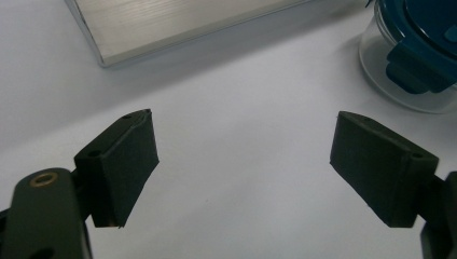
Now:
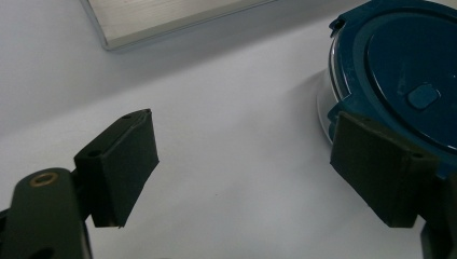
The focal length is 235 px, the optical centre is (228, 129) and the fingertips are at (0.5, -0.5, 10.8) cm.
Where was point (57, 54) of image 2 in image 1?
[55, 72]
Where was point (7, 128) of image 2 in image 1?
[7, 143]
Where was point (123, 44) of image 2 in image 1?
[119, 61]
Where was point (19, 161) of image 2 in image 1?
[20, 173]
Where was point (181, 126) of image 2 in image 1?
[180, 132]
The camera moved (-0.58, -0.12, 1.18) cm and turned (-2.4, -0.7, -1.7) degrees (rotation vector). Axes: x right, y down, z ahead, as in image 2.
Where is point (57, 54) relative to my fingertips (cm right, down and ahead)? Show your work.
Same point in image 1: (55, 72)
Lens distortion: small
With the camera's turn undone = (55, 72) rotated by (2.4, 0.7, 1.7) degrees = (59, 57)
Shift in y = 57 - 54 = 3 px, too small to triangulate
Depth by eye: about 20.7 cm
Right of the camera: about -15.3 cm
Down from the camera: about -6.7 cm
Offset = (right, down, depth) - fingertips = (-15.3, -6.7, 20.7) - (0.5, -0.5, 10.8) = (-15.8, -6.2, 9.9) cm
Is that point where the fingertips would close? no
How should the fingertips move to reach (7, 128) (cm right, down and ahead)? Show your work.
Same point in image 1: (7, 143)
Lens distortion: small
With the camera's turn undone = (7, 143) rotated by (2.4, 0.7, 1.7) degrees = (12, 127)
Shift in x = 12 - 7 = 5 px, too small to triangulate
Depth by eye: about 17.5 cm
Right of the camera: about -16.7 cm
Down from the camera: about -0.1 cm
Offset = (right, down, depth) - fingertips = (-16.7, -0.1, 17.5) - (0.5, -0.5, 10.8) = (-17.2, 0.4, 6.7) cm
Is that point where the fingertips would close? no
